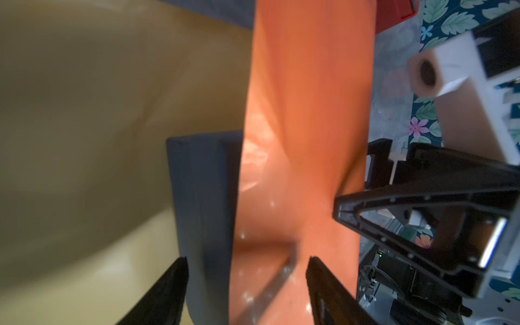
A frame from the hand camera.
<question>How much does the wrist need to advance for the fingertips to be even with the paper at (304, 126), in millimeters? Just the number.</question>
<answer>14</answer>
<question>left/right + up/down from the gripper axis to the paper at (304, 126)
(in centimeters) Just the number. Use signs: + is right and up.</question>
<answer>+2, +7</answer>
